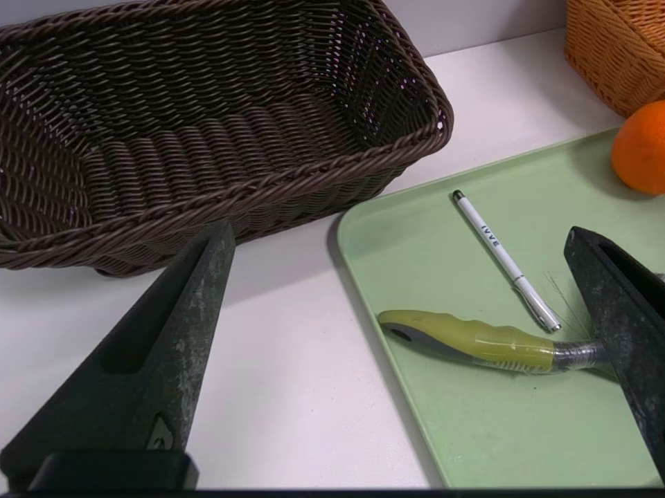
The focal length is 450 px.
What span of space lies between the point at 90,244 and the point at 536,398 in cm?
29.2

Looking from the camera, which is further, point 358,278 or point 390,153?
point 358,278

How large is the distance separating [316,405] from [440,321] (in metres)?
0.099

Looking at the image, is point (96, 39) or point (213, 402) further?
point (96, 39)

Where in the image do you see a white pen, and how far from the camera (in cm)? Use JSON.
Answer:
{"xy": [505, 259], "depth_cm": 34.0}

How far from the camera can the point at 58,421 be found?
0.067 m

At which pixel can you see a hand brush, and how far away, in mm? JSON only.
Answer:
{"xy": [476, 341], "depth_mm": 286}

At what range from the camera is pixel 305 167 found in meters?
0.274

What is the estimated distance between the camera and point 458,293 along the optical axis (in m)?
0.334

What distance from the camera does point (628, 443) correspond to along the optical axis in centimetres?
27.7

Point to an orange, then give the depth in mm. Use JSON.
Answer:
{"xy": [664, 144], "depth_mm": 331}

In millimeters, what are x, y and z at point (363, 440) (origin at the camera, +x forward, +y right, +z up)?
(284, 20, -123)

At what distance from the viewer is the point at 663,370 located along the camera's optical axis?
78 millimetres

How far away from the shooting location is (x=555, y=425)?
28.4 centimetres

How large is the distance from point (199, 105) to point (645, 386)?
1.309ft

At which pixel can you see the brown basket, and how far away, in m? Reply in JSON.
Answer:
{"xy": [198, 124], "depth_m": 0.411}

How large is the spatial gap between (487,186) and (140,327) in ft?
1.165

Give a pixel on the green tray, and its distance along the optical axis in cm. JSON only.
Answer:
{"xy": [476, 429], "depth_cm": 28.4}

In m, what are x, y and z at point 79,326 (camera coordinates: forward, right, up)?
(0.327, -0.179, -0.055)

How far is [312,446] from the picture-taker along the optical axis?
0.927 ft

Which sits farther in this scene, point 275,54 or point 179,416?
point 275,54

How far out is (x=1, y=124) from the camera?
12.12 inches
